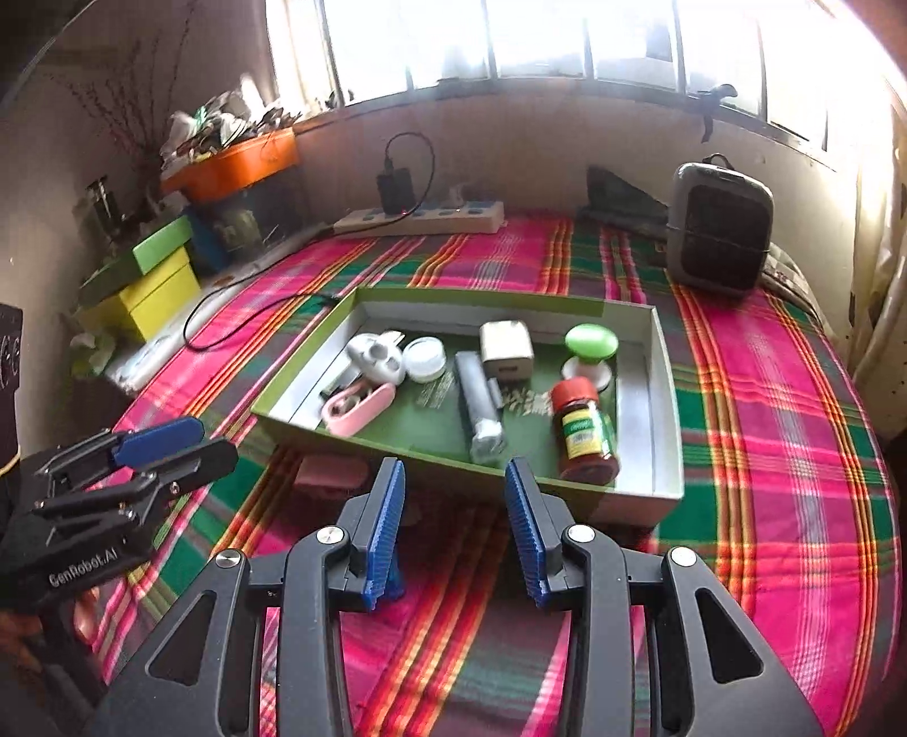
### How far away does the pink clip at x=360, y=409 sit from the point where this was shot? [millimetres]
Around 207 millimetres.

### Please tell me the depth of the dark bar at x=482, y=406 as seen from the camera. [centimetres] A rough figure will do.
Around 18 centimetres.

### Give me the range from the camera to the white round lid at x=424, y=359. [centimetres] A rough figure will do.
Around 23 centimetres.

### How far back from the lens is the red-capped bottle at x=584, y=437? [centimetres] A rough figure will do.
Around 16 centimetres.

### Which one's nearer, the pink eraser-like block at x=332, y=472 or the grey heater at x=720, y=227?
The pink eraser-like block.

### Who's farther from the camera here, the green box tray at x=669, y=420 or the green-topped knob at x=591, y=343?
The green-topped knob.

